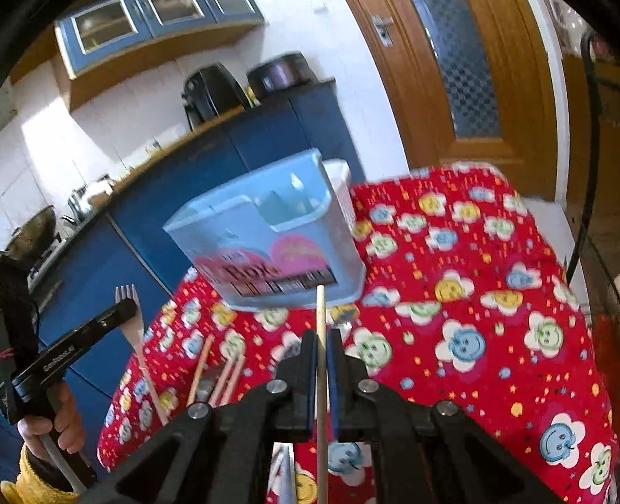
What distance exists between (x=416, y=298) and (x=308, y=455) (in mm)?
164

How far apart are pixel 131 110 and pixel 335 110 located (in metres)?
1.060

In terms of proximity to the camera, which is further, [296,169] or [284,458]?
[296,169]

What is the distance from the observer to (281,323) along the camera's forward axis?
0.251 m

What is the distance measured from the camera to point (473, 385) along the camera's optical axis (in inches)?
5.13

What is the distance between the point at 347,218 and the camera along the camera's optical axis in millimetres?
329

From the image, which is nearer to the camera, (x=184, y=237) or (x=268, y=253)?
(x=268, y=253)

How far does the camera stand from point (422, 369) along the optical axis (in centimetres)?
15.9

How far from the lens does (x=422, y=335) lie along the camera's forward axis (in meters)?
0.178

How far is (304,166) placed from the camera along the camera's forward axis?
9.24 inches

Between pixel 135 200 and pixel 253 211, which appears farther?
pixel 135 200

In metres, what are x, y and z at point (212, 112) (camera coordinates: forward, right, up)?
(0.898, -0.410, 0.590)

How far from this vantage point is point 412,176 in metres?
0.373

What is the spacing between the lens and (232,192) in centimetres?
27.7

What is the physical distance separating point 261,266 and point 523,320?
9.44 inches

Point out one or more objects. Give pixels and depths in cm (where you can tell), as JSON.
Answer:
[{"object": "pale fork", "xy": [134, 331], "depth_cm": 18.6}, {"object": "chopstick", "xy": [321, 383]}]

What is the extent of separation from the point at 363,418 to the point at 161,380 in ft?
1.024

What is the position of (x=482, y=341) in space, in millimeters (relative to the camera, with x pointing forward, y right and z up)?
(149, 128, -64)
